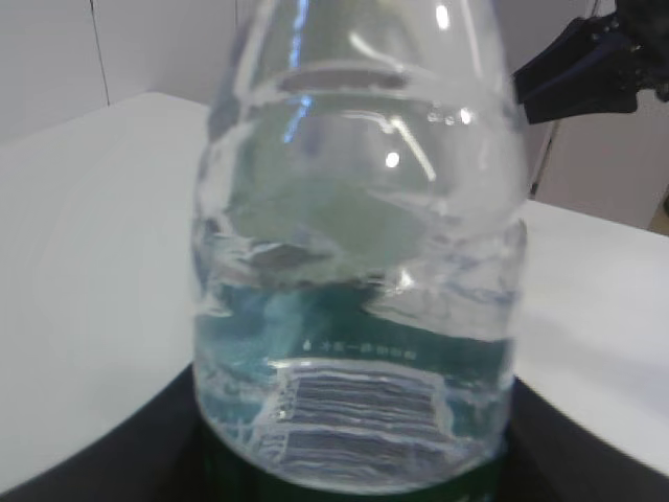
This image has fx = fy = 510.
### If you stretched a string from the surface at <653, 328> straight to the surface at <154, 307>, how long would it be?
54.7 centimetres.

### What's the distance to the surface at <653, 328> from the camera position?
57.3 centimetres.

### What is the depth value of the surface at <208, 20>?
115.3 centimetres.

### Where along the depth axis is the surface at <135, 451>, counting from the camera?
7.3 centimetres.

